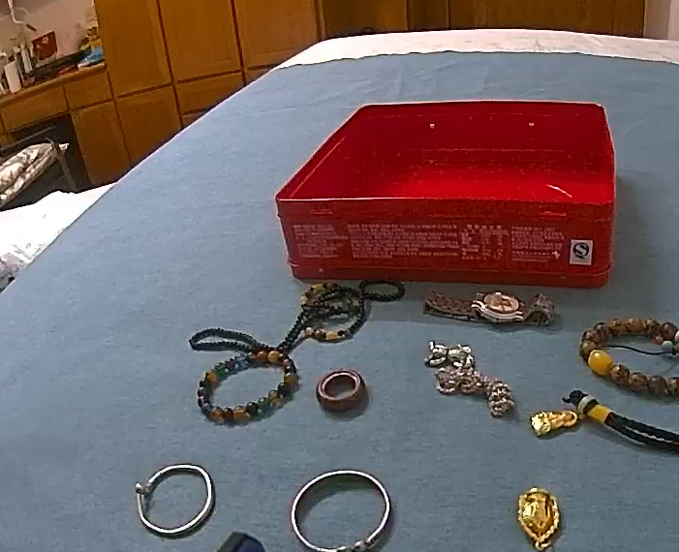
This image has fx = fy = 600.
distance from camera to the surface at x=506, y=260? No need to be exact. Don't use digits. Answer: thirty-nine centimetres
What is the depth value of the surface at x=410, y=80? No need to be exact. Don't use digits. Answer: ninety-two centimetres
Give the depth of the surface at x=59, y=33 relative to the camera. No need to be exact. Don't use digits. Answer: three hundred ten centimetres
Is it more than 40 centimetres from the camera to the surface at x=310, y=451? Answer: no
